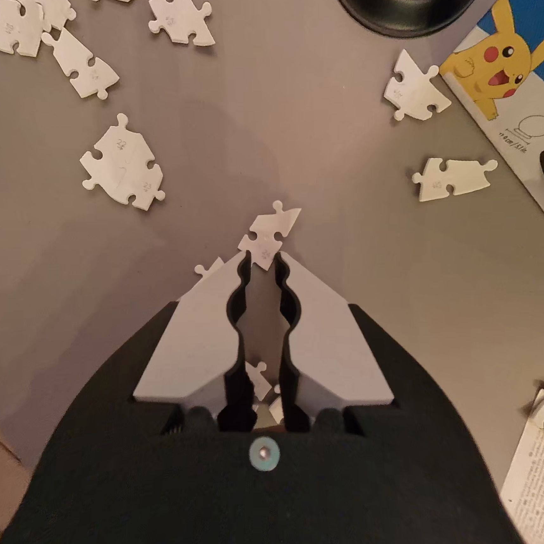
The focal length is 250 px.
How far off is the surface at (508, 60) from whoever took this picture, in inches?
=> approximately 4.9 in
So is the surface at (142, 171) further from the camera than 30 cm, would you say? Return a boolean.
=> false
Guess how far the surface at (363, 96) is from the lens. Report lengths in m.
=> approximately 0.154 m
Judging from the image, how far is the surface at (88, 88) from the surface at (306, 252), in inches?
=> approximately 6.3 in
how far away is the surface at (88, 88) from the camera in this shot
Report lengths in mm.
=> approximately 148 mm
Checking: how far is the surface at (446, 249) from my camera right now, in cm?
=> approximately 15.7 cm
